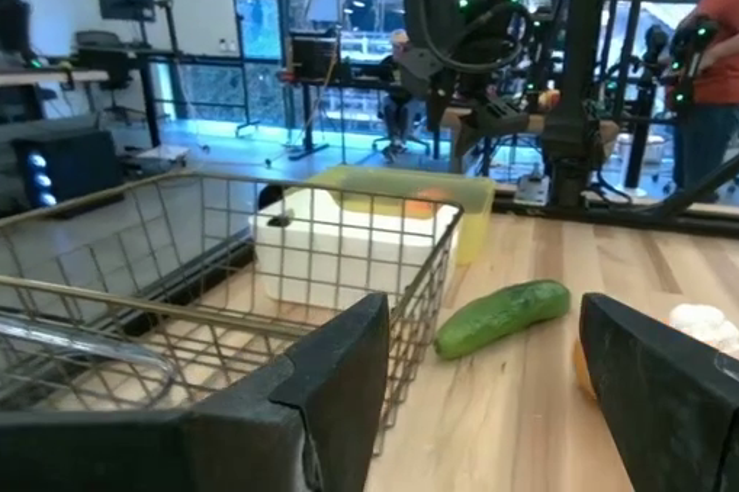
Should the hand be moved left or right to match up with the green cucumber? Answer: right
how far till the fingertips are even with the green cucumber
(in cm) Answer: 28.7
